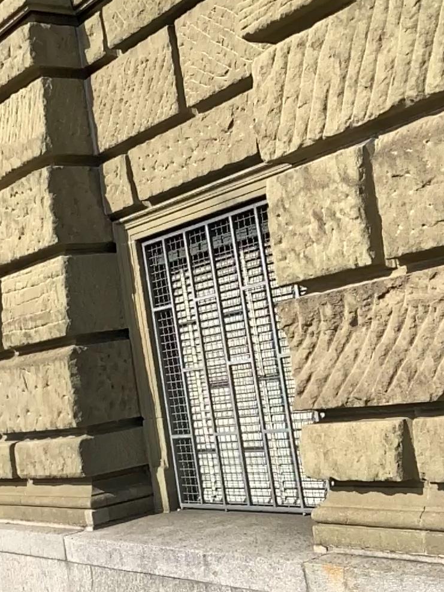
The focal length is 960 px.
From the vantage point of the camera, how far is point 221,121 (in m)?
4.66

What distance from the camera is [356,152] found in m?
3.55

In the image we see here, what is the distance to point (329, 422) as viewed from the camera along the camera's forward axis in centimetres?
368

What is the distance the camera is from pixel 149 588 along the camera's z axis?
14.5ft

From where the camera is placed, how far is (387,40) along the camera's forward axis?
340 cm

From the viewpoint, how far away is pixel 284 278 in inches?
148

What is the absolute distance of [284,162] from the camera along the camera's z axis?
12.4 ft

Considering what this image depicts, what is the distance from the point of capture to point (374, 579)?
136 inches

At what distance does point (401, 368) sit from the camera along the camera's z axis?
11.2 feet
